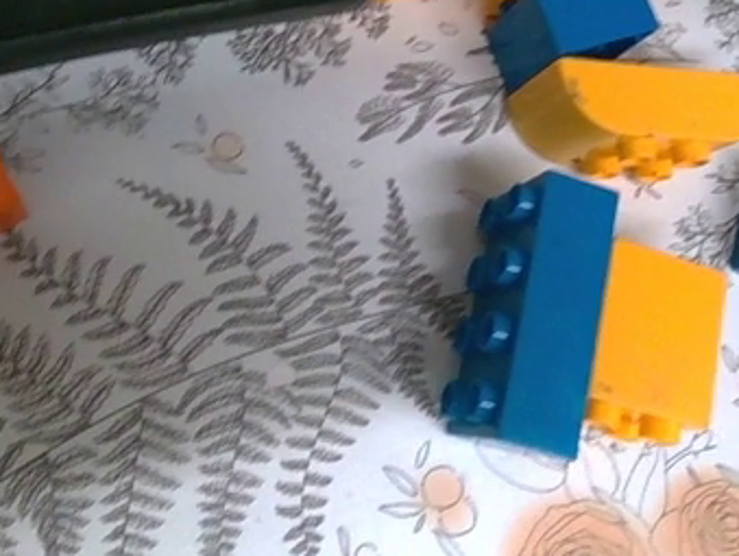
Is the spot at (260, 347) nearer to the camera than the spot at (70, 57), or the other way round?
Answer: spot at (70, 57)
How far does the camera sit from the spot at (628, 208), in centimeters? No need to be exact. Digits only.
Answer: 24
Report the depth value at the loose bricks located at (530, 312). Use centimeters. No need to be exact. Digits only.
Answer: 19
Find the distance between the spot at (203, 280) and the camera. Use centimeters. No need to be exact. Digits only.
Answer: 21
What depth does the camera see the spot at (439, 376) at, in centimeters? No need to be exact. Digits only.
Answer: 22
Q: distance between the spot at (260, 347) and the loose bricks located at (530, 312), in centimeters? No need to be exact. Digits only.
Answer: 6
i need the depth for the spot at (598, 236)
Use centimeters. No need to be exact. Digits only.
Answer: 20
